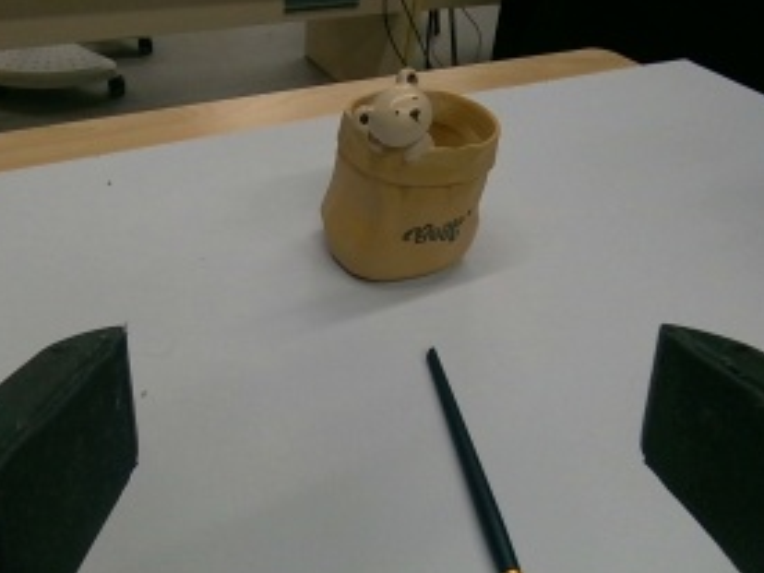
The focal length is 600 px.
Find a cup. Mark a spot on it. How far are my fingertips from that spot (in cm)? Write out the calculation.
Where the fingertips would meet: at (378, 358), depth ≈ 11.4 cm
Cup: at (411, 186), depth ≈ 28.1 cm
Forward = object depth - fingertip depth = 28.1 - 11.4 = 16.7 cm
Right of the fingertips ≈ 3.0 cm
Down from the fingertips ≈ -6.9 cm
Total distance = √(forward² + right² + down²) = √(16.7² + 3.0² + (-6.9)²) = 18.3 cm
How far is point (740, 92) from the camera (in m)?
0.57
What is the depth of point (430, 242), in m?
0.30
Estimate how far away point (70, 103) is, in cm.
178.1
